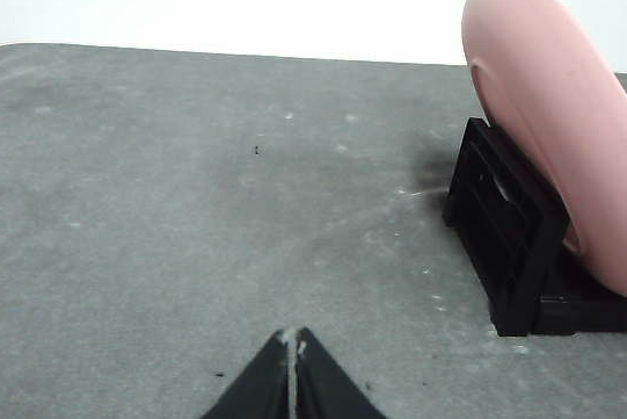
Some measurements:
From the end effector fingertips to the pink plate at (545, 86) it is 16.9 centimeters.
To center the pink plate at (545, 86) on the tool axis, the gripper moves 10.5 centimeters right and 4.6 centimeters up.
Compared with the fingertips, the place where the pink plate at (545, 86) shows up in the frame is higher.
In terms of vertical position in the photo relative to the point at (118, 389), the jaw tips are further up.
